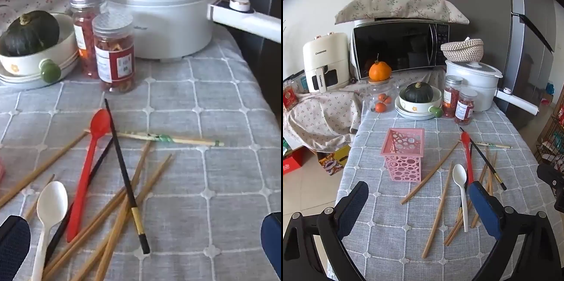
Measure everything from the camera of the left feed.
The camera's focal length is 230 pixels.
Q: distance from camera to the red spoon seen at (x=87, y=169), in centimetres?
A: 32.0 cm.
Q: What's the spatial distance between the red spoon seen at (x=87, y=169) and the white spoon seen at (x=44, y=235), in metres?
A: It's about 0.095 m.
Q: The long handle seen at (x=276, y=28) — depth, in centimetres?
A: The depth is 37.4 cm.
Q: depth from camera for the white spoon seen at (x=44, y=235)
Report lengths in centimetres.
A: 26.8 cm from the camera.
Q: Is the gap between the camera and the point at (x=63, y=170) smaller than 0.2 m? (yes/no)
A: No
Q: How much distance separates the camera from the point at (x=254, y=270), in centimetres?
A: 23.7 cm or so.
